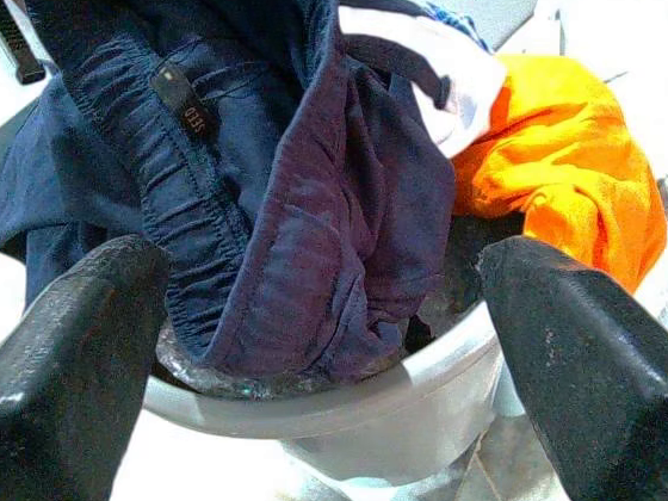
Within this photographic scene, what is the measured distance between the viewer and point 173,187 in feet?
0.606

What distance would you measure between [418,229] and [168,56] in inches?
4.91

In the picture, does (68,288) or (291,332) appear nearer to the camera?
(68,288)

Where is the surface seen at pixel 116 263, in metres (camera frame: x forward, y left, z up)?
(0.082, 0.037, -0.002)

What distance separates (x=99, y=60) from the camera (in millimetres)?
191

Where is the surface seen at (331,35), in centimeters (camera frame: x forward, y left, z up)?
(16.0, 0.1, 7.2)

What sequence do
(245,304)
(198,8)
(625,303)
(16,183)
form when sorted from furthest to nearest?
(16,183)
(198,8)
(245,304)
(625,303)

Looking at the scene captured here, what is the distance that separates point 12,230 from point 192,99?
15.2cm

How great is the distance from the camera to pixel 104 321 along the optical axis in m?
0.070

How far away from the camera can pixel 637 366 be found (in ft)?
0.199

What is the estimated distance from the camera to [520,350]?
89 millimetres

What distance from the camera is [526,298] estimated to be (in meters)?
0.086

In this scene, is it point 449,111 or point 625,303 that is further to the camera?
point 449,111

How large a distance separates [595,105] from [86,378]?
25.8 centimetres

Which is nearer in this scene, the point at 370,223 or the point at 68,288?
the point at 68,288

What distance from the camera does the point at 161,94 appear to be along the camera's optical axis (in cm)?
18.2

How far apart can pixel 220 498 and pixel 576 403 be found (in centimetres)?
73.8

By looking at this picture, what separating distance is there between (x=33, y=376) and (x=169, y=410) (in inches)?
6.52

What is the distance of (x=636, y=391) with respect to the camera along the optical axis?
0.060 m

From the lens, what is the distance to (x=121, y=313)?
0.250 ft

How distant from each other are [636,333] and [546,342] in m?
0.016

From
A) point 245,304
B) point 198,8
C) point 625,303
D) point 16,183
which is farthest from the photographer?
point 16,183

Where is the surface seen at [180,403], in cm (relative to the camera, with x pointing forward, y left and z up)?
(21.0, 6.7, -6.7)
